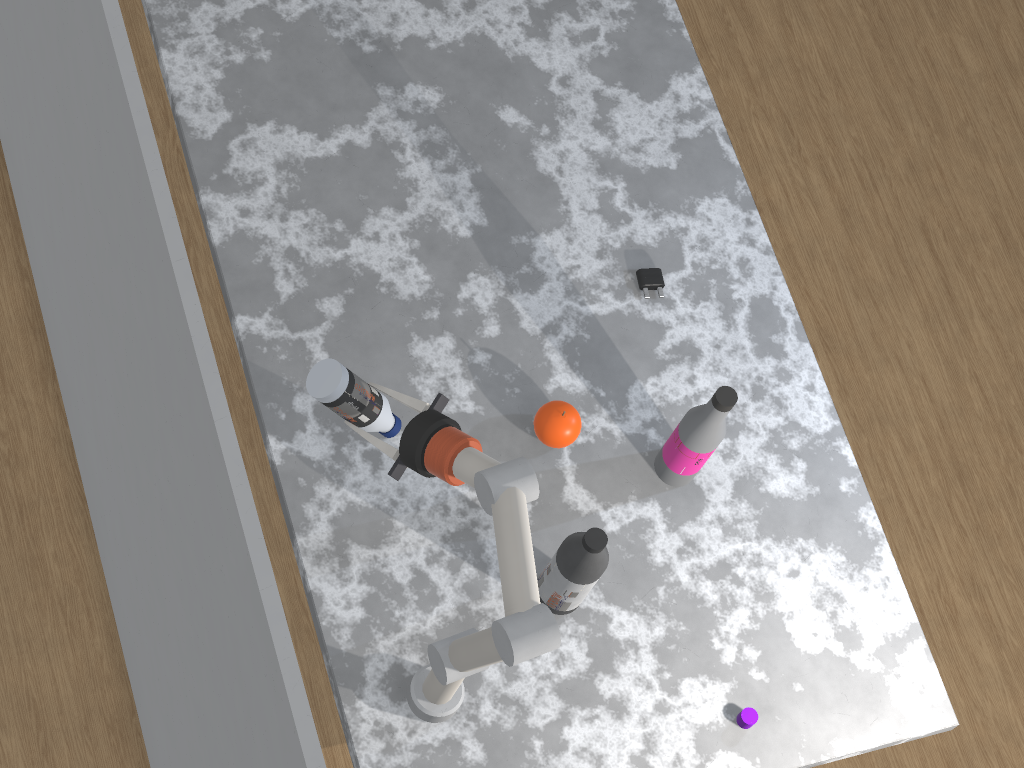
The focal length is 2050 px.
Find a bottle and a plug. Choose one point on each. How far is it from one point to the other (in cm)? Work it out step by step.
Bottle: at (573, 570), depth ≈ 258.9 cm
Plug: at (650, 281), depth ≈ 295.0 cm
Gap across the image ≈ 40.2 cm
Depth gap = 295.0 − 258.9 = 36.1 cm
Total distance = √(gap across the image² + depth gap²) = √(40.2² + 36.1²) = 54.0 cm
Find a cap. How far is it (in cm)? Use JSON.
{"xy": [747, 718], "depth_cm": 268.6}
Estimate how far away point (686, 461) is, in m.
2.761
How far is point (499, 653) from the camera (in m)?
2.251
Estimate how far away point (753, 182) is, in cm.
417.0
